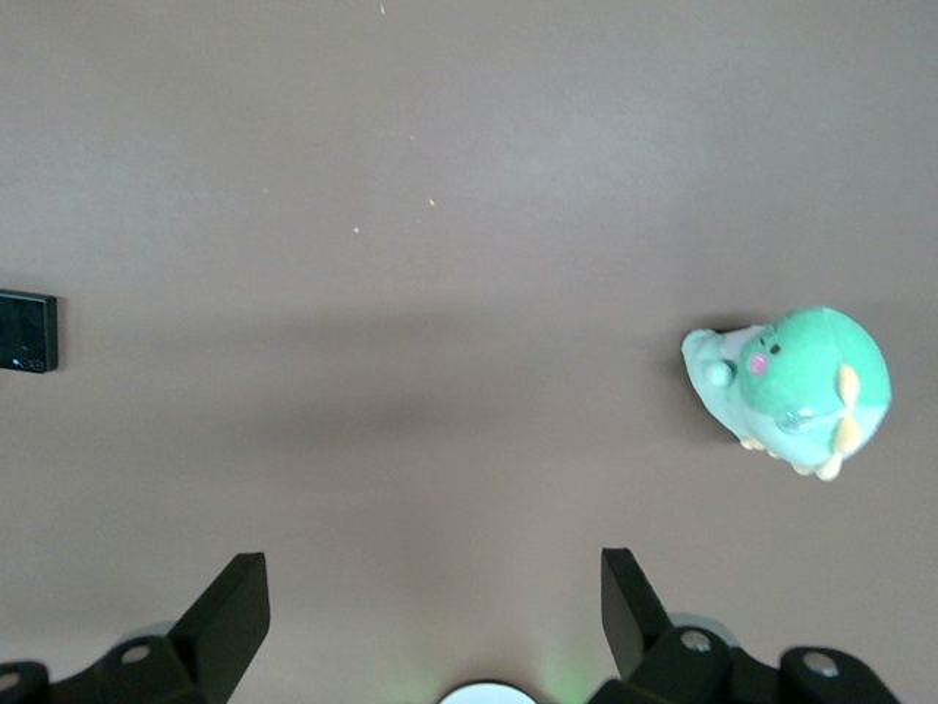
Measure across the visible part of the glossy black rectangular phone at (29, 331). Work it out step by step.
Physical span ≈ 8.6 cm
Opposite edges: (29, 294), (29, 371)
Span in pixels = 371 - 294 = 77 px
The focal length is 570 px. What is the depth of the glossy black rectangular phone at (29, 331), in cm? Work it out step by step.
Depth = focal length * physical span / span in pixels = 570 * 8.6 / 77 = 63.7 cm
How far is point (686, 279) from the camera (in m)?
0.568
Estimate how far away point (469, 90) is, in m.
0.538
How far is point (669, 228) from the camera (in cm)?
55.8
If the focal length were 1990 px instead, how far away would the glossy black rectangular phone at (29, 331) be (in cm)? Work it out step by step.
Depth = focal length * physical span / span in pixels = 1990 * 8.6 / 77 = 222.3 cm
